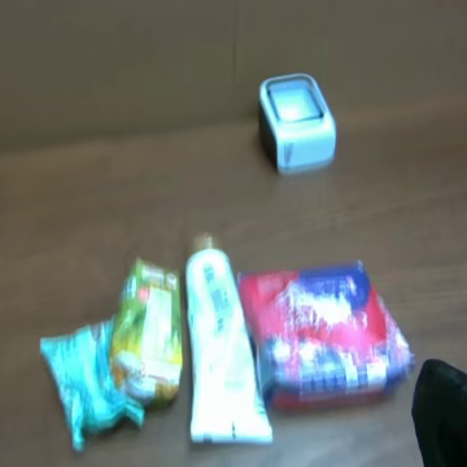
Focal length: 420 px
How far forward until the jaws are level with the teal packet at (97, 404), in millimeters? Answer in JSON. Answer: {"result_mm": 192}
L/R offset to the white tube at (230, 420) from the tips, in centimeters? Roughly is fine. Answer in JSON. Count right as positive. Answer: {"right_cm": 4}
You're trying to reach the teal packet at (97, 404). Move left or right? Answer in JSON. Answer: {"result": "left"}
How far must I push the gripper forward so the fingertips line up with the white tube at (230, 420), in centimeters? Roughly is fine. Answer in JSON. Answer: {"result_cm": 18}
